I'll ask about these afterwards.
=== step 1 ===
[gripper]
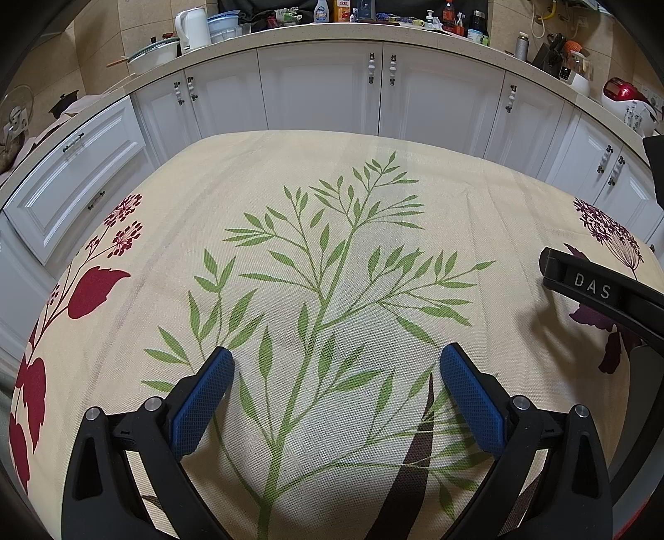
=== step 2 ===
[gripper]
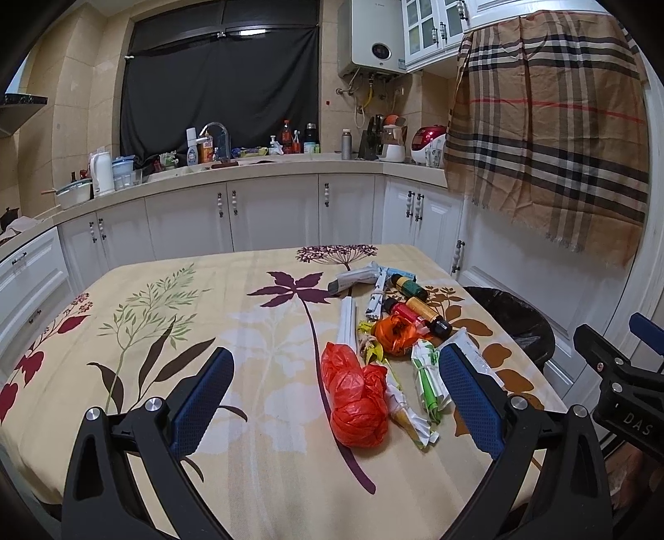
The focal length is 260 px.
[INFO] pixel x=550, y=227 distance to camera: 41.5 cm.
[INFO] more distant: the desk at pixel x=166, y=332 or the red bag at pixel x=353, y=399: The desk.
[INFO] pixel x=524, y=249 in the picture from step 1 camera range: 15.2 cm.
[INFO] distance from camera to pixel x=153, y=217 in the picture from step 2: 100.4 cm.
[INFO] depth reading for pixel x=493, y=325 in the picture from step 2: 30.1 cm.
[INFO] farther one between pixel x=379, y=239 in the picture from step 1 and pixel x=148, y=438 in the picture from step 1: Pixel x=379, y=239 in the picture from step 1.
